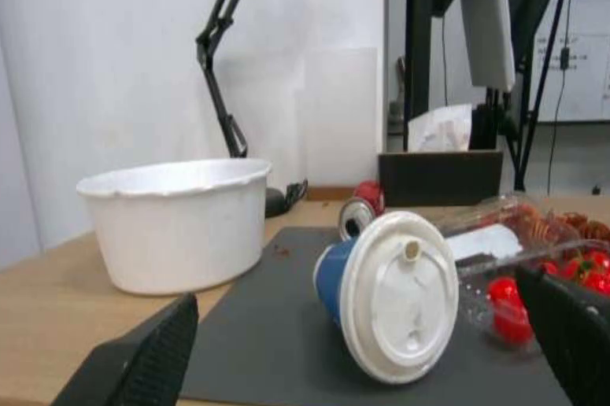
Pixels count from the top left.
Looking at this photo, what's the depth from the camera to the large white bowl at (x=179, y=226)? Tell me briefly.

15.3 in.

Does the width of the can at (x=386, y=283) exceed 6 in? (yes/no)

no

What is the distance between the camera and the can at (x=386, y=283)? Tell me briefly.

9.7 in.

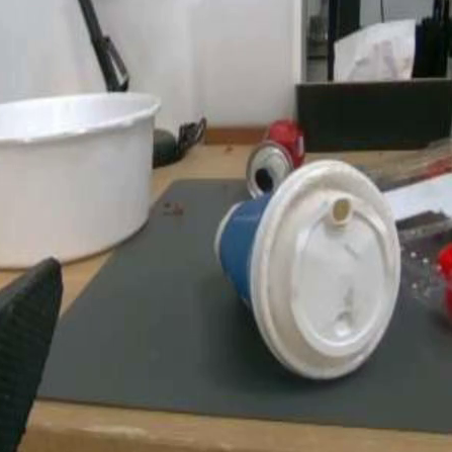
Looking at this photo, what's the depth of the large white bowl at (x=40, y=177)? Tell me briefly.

15.4 in.

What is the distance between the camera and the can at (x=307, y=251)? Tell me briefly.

9.8 in.

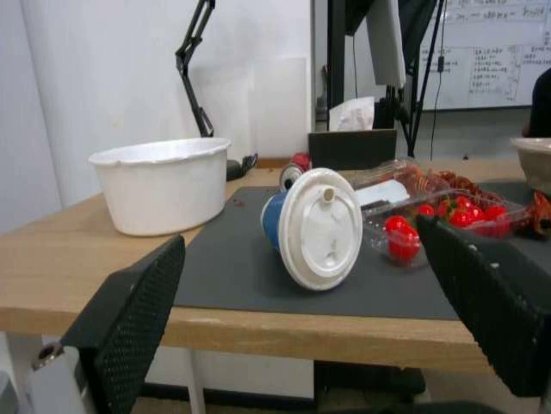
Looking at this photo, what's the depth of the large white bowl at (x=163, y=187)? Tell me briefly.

15.5 in.

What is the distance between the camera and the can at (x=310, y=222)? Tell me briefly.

10.1 in.

